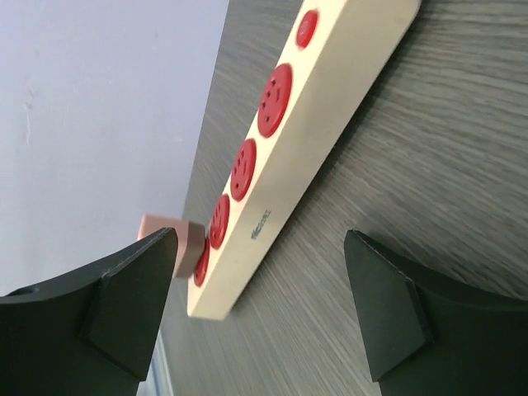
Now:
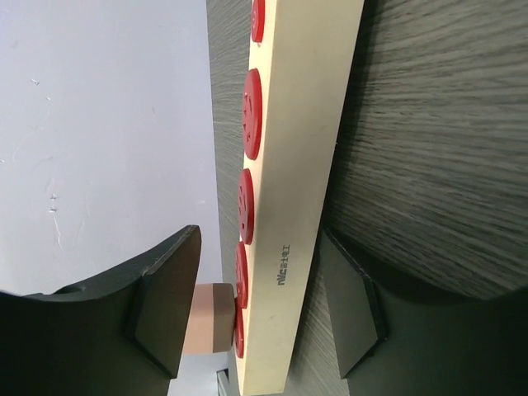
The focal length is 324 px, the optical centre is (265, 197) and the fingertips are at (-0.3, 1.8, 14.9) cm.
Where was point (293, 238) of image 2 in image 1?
[275, 207]
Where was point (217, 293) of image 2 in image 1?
[192, 230]
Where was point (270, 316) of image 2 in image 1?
[235, 260]
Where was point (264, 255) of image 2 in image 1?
[248, 215]
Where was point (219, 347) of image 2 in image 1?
[182, 274]
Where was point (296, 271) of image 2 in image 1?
[268, 231]
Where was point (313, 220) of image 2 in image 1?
[297, 198]
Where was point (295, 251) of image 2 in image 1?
[273, 217]
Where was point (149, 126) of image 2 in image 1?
[147, 50]
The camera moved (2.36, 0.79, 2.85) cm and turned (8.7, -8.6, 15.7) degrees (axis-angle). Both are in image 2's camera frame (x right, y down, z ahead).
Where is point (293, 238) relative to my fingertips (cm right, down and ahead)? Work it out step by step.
Same point in image 1: (275, 207)
Lens distortion: small
Corrected for the turn = (275, 207) rotated by (-8.7, 8.6, -15.7) degrees = (334, 247)
Parallax in x = 334 - 293 = 41 px
Pixels from centre = 334 - 265 = 69 px
Depth = (focal length * move right - pixels from centre * move ahead) / parallax = (324 * 2.36 - 69 * 2.85) / 41 = (764.64 - 196.65) / 41 = 567.99 / 41 = 13.9 cm
Right of the camera = (x - centre x) * depth / focal length = (293 - 265) * 13.9 / 324 = 1.2 cm
Down from the camera = (y - centre y) * depth / focal length = (238 - 197) * 13.9 / 324 = 1.8 cm
Offset = (right, down, depth) - fingertips = (1.2, 1.8, 13.9) - (-0.3, 1.8, 14.9) = (1.5, 0.0, -1.0) cm
Between the fingers? yes
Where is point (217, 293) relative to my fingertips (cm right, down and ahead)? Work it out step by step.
Same point in image 1: (192, 230)
Lens distortion: small
Corrected for the turn = (192, 230) rotated by (-8.7, 8.6, -15.7) degrees = (258, 292)
Parallax in x = 258 - 217 = 41 px
Pixels from centre = 258 - 265 = -7 px
Depth = (focal length * move right - pixels from centre * move ahead) / parallax = (324 * 2.36 - (-7) * 2.85) / 41 = (764.64 - (-19.95)) / 41 = 784.59 / 41 = 19.1 cm
Right of the camera = (x - centre x) * depth / focal length = (217 - 265) * 19.1 / 324 = -2.8 cm
Down from the camera = (y - centre y) * depth / focal length = (293 - 197) * 19.1 / 324 = 5.7 cm
Offset = (right, down, depth) - fingertips = (-2.8, 5.7, 19.1) - (-0.3, 1.8, 14.9) = (-2.5, 3.9, 4.2) cm
Between the fingers? no
